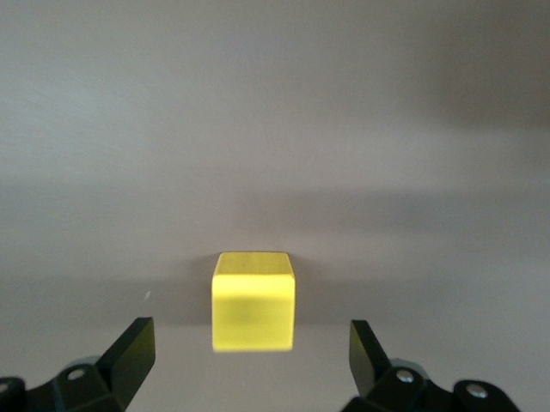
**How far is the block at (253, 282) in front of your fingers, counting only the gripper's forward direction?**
40 mm

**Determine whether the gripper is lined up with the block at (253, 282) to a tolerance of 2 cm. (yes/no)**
yes

